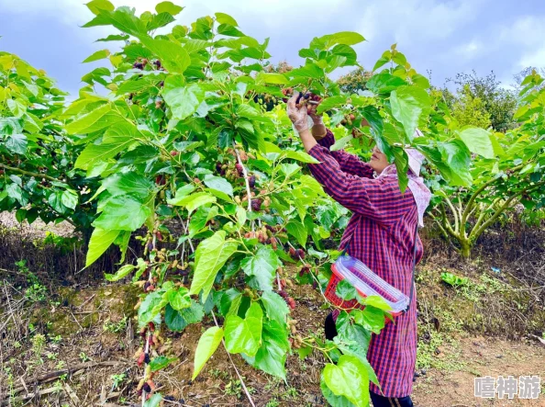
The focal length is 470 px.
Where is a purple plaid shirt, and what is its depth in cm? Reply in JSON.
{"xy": [378, 252], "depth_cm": 241.3}
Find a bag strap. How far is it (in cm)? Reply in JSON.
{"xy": [413, 271], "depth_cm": 254.4}
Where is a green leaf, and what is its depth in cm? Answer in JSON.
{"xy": [210, 262], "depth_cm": 137.6}
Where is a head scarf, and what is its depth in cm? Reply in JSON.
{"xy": [414, 182], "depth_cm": 234.9}
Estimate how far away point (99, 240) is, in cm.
155.8
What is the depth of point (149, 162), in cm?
172.2
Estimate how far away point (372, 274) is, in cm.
236.5
